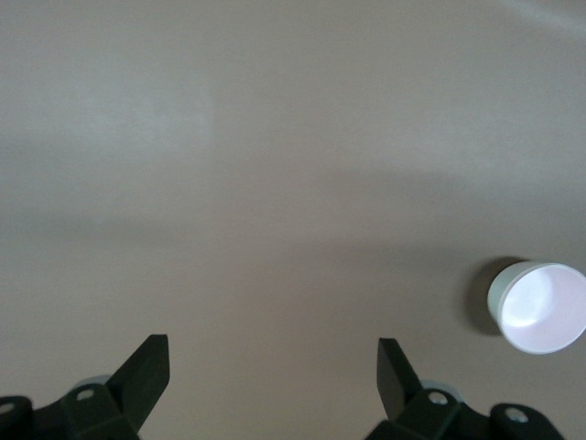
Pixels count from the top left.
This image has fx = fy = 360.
Would pixel [95, 96] be more than 200 mm from the camera in this shot?
Yes.
Checking: how far is pixel [371, 281] from my camera right now?
482 mm.
Camera distance of pixel [169, 88]?
426 mm.
How far into the scene is pixel [275, 128], counting from the camera?
439 mm.
What distance is pixel [440, 99] from the camera at?
438 mm.
I want to know how far pixel [512, 83] is from the camera.
438 mm.
